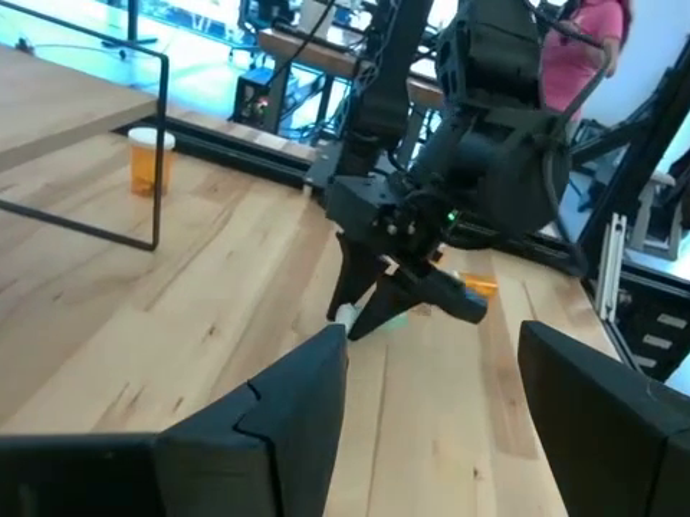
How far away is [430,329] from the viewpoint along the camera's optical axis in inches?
18.22

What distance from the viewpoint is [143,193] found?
0.539 meters

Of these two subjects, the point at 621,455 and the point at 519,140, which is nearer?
the point at 621,455

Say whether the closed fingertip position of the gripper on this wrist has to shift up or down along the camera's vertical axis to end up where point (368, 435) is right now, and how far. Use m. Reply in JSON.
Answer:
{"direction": "down", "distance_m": 0.109}

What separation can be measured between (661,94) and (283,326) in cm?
52.8

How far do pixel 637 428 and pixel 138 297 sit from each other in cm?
39.9

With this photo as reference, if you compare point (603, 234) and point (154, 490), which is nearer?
point (154, 490)

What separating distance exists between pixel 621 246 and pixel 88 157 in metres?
0.691

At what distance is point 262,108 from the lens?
2.428m

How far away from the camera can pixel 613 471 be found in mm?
65

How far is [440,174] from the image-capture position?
33.4 cm

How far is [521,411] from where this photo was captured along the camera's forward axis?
39.2 cm

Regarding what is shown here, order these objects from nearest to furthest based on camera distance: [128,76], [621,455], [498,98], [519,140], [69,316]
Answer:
[621,455] → [519,140] → [498,98] → [69,316] → [128,76]

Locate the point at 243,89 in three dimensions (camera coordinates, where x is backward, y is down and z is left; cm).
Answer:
(-248.0, -87.7, 52.0)

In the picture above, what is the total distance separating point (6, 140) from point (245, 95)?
2367 mm

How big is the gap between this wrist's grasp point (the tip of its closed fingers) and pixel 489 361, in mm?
364

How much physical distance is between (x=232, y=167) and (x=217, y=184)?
0.205 feet

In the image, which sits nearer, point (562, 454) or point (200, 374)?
point (562, 454)

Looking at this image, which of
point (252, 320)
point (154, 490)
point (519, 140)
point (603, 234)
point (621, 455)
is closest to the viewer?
point (154, 490)

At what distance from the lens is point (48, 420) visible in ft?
0.957

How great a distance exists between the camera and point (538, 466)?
346mm

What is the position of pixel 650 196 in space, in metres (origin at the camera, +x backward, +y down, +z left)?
(-2.013, -0.289, -1.406)

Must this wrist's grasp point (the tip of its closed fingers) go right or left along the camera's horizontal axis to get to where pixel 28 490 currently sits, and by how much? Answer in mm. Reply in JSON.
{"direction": "left", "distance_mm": 46}

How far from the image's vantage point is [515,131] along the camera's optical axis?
0.284m

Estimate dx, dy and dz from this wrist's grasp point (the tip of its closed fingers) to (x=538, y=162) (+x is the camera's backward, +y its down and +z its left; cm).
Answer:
(-17.6, -8.1, -10.1)

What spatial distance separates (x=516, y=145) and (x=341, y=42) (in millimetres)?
1829

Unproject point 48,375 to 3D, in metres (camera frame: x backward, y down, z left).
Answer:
(-0.318, 0.076, 0.191)
